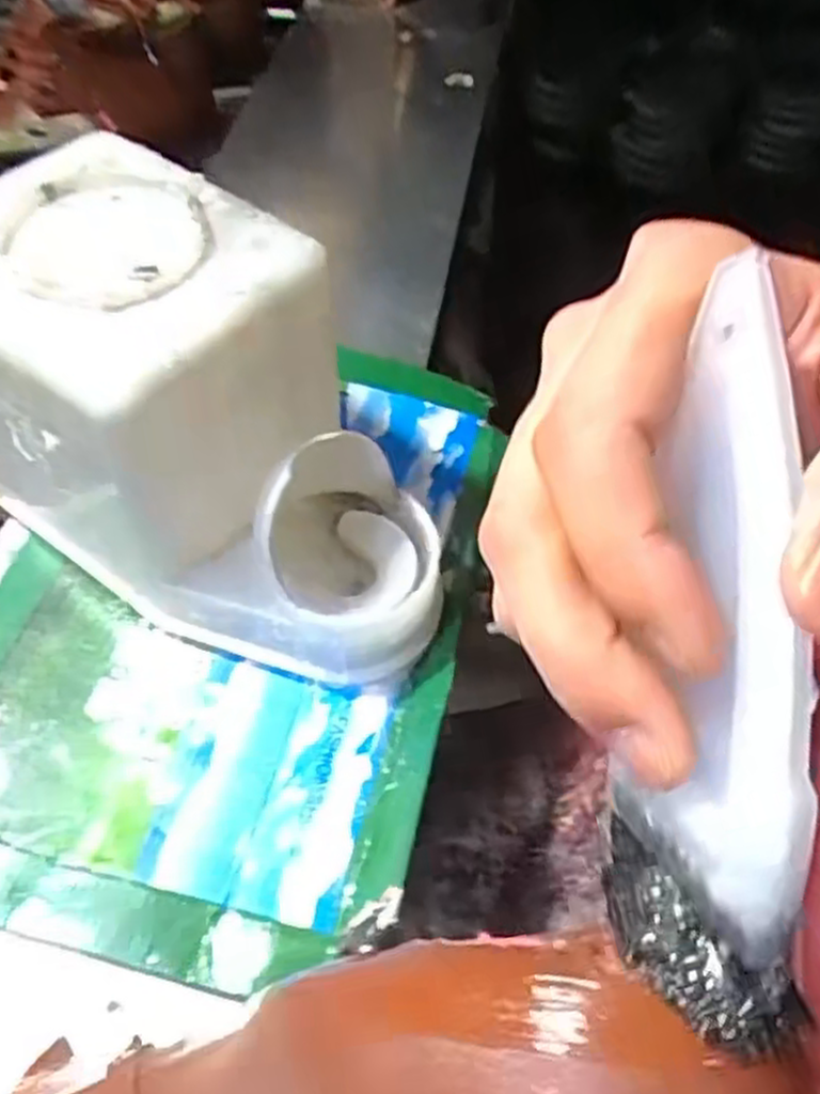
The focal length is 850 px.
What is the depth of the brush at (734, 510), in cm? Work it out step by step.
Edges: (754, 248), (708, 1042)
True size across the view: about 15.4 cm
Size in pixels = sqrt((754 - 708)^2 + (1042 - 248)^2) = 795 px
Distance from the camera = focal length * true size / size in pixels = 850 * 15.4 / 795 = 16.5 cm
